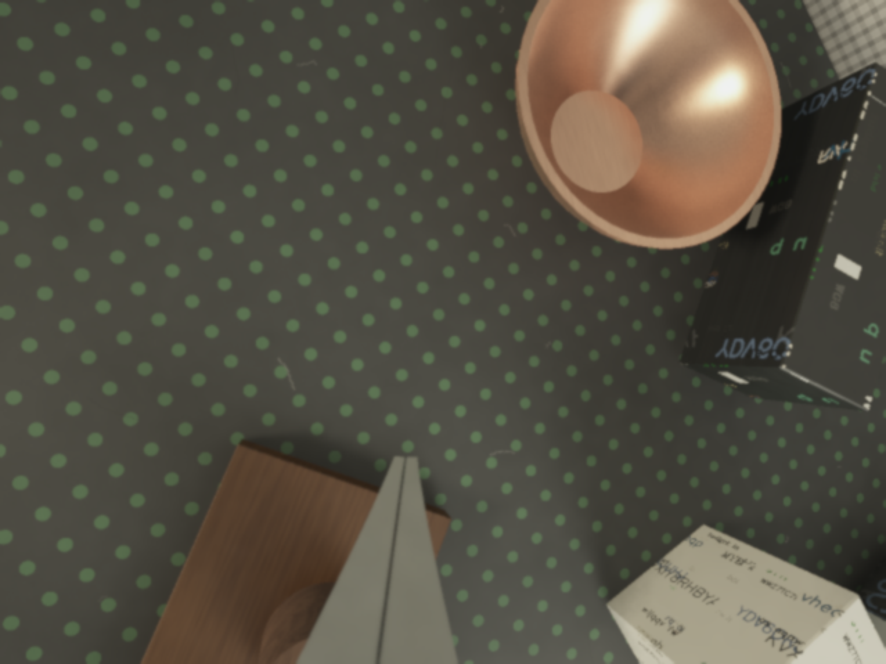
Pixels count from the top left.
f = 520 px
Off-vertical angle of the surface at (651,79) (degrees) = 43
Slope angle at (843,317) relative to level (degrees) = 0
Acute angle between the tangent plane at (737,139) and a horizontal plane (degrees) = 60
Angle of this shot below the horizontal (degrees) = 76
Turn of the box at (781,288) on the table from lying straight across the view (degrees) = 68
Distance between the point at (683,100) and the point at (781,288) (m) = 0.113
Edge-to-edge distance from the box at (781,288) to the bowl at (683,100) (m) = 0.025
